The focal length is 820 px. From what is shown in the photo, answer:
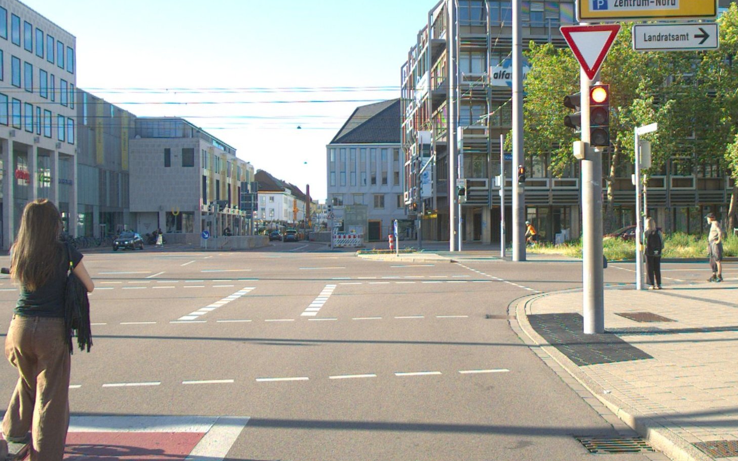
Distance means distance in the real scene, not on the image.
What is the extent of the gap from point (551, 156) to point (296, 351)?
58607mm

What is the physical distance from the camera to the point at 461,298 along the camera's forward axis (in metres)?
16.2

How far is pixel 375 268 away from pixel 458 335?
48.9ft

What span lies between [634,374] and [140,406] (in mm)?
4724

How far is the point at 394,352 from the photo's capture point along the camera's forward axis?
964 cm

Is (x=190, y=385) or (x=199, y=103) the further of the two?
(x=199, y=103)

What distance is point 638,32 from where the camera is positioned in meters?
10.8

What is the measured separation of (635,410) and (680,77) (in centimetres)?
5625

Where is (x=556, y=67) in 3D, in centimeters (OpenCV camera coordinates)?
(1281, -1061, 5517)

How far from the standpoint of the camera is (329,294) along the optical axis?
17.8 metres

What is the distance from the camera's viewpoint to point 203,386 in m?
7.77

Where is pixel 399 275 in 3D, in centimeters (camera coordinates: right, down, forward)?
(85, 121, 2293)

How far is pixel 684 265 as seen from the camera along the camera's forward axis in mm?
26376

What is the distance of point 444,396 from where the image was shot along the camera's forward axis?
7320mm

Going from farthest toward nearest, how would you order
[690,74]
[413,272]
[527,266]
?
1. [690,74]
2. [527,266]
3. [413,272]

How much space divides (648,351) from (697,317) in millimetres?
3775

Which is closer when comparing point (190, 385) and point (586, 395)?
point (586, 395)

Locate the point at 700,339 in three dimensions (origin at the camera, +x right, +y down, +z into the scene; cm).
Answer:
(416, 131, 1006)

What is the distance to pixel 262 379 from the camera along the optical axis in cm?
814

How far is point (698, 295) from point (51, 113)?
76540 mm

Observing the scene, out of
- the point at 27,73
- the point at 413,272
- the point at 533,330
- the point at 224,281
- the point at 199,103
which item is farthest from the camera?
the point at 27,73

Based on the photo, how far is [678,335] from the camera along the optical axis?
10.5 m

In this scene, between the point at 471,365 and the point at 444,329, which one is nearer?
the point at 471,365
